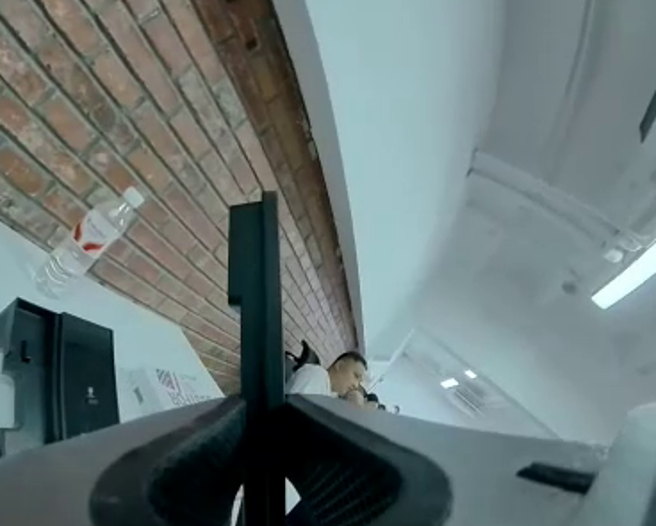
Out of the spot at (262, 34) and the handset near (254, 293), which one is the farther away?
the spot at (262, 34)
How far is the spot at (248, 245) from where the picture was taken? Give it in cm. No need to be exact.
roughly 11 cm
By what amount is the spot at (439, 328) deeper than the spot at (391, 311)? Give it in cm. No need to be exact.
roughly 57 cm
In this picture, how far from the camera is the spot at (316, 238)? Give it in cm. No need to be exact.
roughly 112 cm
